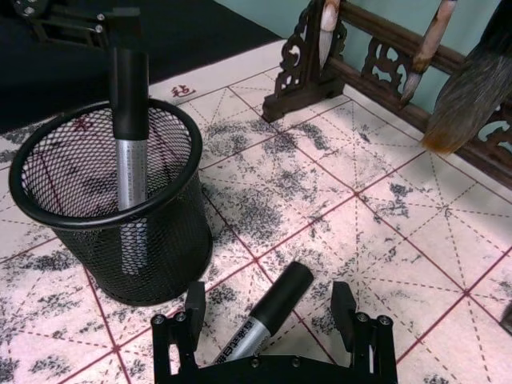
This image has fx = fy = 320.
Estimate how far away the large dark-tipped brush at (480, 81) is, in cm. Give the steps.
Physical span ~ 2.7 cm
Edges: (460, 68), (504, 98)
Span in pixels = sqrt((504 - 460)**2 + (98 - 68)**2) = 53 px
Depth = focal length * physical span / span in pixels = 320 * 2.7 / 53 = 16.3 cm
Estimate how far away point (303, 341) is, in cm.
18.1
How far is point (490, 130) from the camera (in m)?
0.196
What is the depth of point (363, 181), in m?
0.261
